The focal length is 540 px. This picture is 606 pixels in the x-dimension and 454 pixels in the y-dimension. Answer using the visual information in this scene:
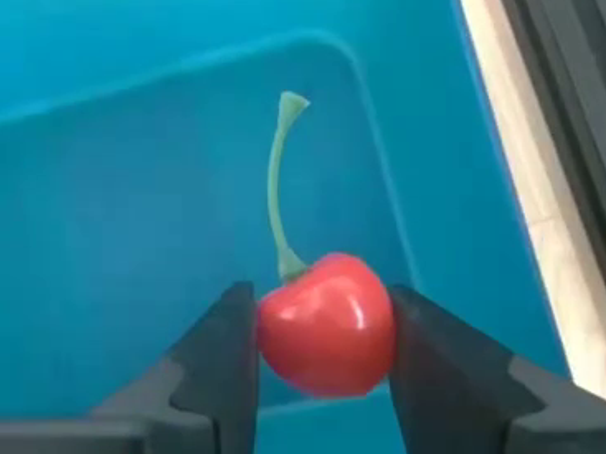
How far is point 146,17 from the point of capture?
138 mm

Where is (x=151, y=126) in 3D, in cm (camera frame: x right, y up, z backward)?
(-4.8, 3.2, -16.4)

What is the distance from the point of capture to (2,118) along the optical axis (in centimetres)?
16.1

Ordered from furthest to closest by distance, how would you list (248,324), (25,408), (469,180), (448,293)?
(25,408) > (448,293) > (469,180) > (248,324)

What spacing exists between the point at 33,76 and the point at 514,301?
0.14 meters

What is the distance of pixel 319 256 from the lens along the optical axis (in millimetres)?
162

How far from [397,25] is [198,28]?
0.185ft

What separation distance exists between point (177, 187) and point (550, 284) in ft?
0.37

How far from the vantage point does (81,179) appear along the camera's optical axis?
0.539 ft

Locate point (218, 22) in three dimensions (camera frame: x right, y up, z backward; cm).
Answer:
(-2.4, 5.8, -14.9)

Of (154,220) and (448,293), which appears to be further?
(154,220)

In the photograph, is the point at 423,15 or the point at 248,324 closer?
the point at 248,324

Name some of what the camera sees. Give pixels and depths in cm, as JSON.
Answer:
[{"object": "tupperware", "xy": [65, 193], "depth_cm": 16.4}]

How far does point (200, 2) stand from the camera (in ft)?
0.46

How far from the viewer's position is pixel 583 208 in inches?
6.10

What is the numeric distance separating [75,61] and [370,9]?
0.271ft

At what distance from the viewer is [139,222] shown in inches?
6.45

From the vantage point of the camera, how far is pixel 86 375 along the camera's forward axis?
0.528ft
